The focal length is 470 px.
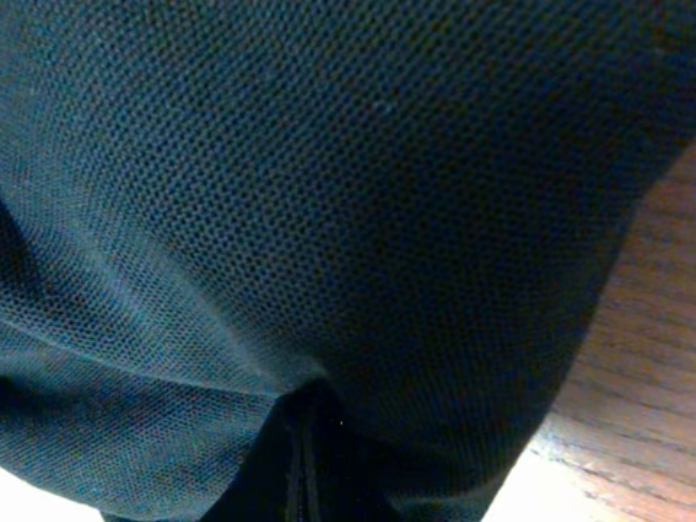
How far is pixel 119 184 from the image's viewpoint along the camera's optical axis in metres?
0.074

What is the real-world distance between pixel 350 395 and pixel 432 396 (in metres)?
0.014

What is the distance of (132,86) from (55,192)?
0.028m

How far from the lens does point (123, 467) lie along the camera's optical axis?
105mm

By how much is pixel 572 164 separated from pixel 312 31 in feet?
0.128

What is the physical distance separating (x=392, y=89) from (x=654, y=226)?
4.3 cm

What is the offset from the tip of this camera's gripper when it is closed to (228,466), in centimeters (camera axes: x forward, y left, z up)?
(0.8, 1.7, -1.1)

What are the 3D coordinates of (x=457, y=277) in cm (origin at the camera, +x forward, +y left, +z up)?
(7.3, -1.6, -0.3)

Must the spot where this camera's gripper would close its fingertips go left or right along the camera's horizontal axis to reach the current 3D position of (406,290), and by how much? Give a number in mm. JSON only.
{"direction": "right", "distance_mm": 18}

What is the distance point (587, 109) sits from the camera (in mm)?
62

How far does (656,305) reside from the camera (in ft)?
0.245

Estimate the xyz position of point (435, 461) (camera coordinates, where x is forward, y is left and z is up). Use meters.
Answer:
(0.088, -0.016, -0.037)

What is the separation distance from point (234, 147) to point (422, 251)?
0.032m

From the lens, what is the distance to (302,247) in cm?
7.2

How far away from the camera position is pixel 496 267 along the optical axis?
7.2 centimetres

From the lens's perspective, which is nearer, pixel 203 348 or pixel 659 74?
pixel 659 74

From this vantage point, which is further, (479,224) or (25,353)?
(25,353)

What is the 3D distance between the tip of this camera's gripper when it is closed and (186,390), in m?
0.027

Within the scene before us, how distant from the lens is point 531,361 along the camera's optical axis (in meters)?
0.080

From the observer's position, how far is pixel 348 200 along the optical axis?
0.226ft

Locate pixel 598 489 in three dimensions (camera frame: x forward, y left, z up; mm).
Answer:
(88, -44, -41)

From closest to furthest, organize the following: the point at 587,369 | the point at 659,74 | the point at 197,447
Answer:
1. the point at 659,74
2. the point at 587,369
3. the point at 197,447

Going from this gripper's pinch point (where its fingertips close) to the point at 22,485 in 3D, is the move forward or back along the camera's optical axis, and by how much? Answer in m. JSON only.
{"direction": "forward", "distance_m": 0.070}

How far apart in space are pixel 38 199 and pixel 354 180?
0.200 ft

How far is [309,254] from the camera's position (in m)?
0.073

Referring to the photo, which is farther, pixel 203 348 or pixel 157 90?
pixel 203 348

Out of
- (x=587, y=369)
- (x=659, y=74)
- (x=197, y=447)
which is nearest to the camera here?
(x=659, y=74)
